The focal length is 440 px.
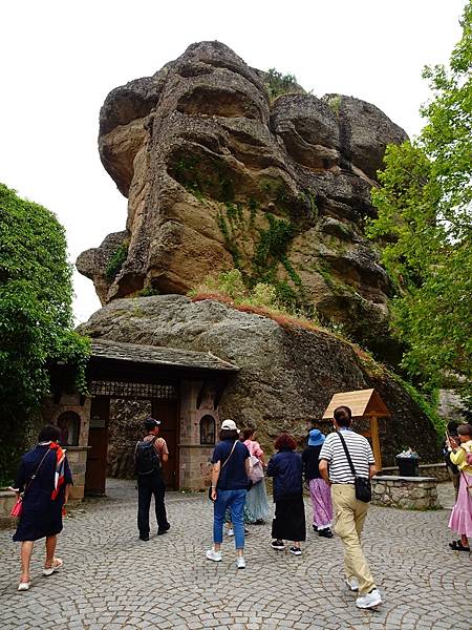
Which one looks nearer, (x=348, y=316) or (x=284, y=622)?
(x=284, y=622)

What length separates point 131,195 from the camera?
26.2 meters

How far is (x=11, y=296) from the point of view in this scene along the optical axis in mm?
8625

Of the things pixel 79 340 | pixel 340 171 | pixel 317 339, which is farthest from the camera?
pixel 340 171

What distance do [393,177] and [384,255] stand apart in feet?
8.27

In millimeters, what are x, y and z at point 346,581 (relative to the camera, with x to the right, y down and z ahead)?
(1110, 2667, 4414)

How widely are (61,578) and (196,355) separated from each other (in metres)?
8.57

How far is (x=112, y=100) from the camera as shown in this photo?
26.3 meters

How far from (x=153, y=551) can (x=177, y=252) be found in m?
14.4

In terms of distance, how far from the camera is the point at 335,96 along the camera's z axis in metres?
30.4

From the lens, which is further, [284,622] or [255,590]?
[255,590]

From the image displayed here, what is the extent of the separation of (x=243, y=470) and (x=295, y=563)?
4.09ft

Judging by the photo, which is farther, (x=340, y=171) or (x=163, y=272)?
(x=340, y=171)

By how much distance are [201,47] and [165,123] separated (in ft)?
18.8

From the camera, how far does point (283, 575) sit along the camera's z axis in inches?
190

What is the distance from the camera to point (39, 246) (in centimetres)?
1087

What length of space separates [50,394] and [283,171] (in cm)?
1692

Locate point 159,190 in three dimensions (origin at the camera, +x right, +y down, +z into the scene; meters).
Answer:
(-3.41, -5.57, 19.73)

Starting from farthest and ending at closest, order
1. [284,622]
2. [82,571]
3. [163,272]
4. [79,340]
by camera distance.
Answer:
[163,272]
[79,340]
[82,571]
[284,622]

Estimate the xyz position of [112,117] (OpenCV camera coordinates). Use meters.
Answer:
(-7.49, -12.02, 26.77)

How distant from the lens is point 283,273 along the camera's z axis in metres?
21.3

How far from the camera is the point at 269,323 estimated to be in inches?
555

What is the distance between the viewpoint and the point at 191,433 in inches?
486
